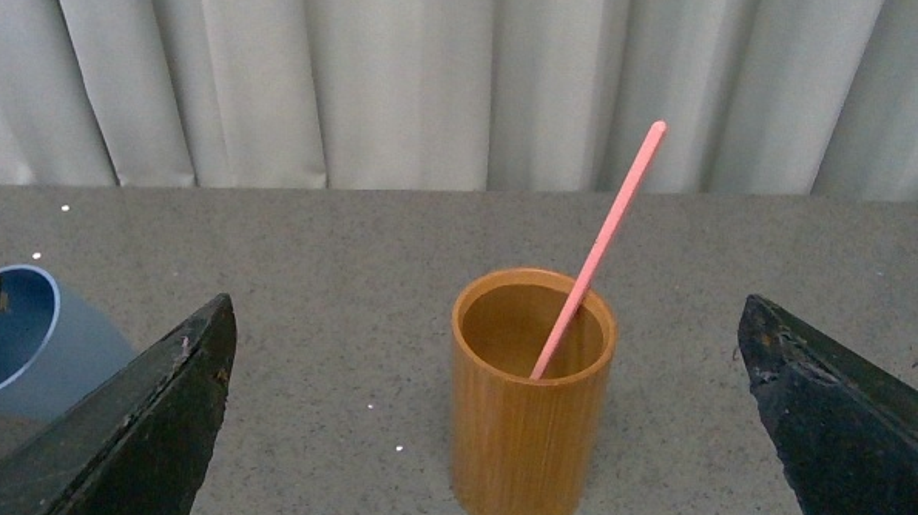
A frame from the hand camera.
To tow the blue cup further from the centre of the photo, which side of it should the rope be tied to, right or left?
Left
Suppose the arm on whichever side of the frame is closer handles the blue cup. Is that the left-side arm?
Yes
